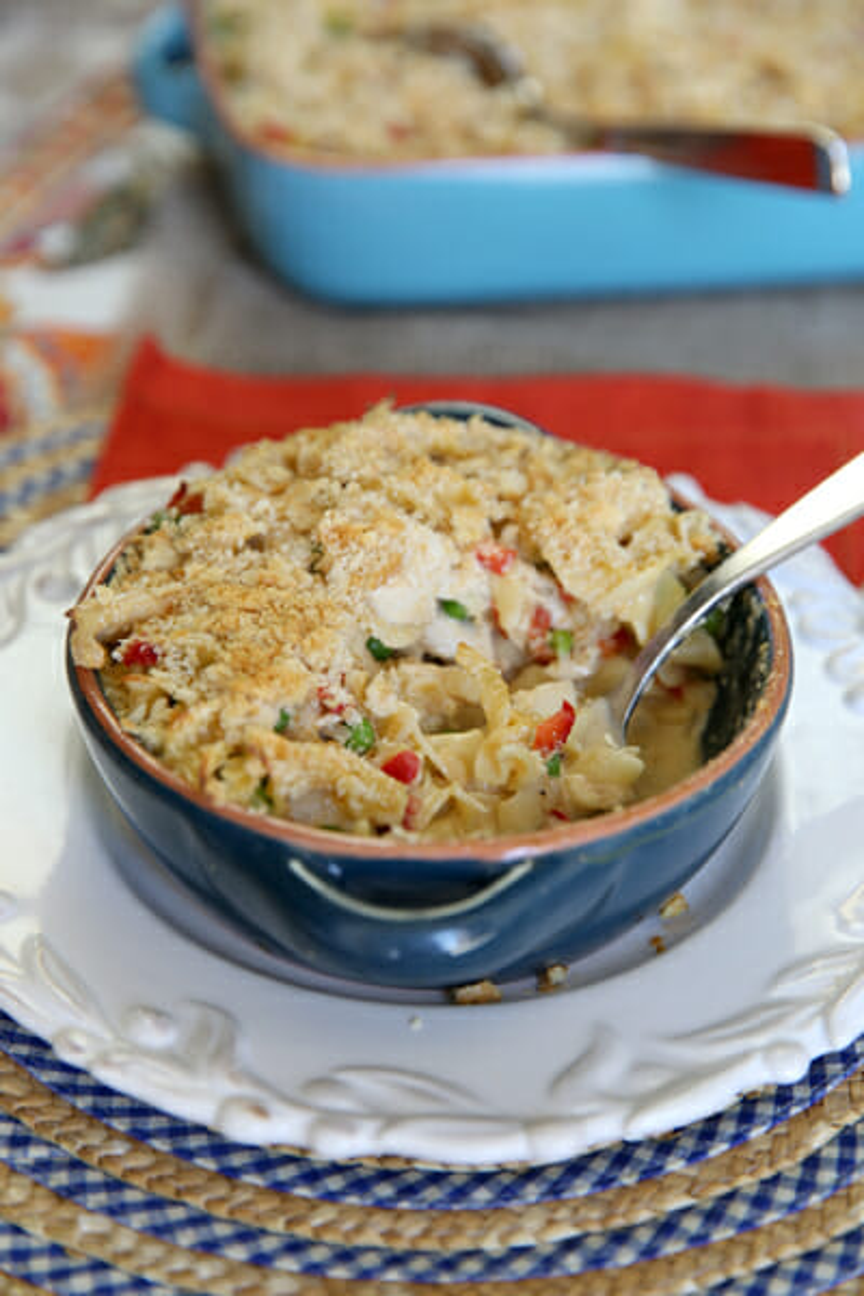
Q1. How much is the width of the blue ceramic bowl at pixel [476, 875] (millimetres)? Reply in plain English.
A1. Close to 116 mm.

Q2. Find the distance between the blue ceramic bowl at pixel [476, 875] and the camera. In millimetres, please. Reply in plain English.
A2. It's about 429 mm away.

